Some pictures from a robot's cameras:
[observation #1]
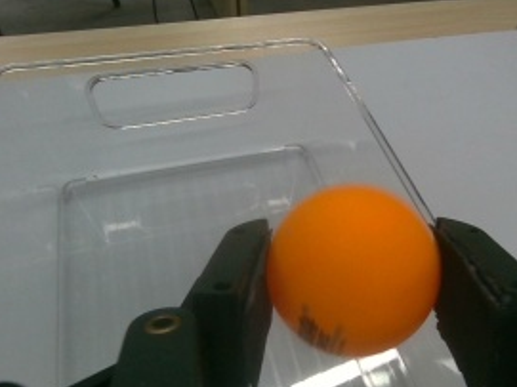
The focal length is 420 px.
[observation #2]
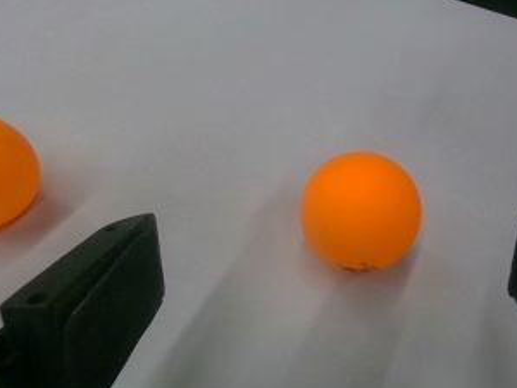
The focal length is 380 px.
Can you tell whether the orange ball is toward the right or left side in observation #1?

right

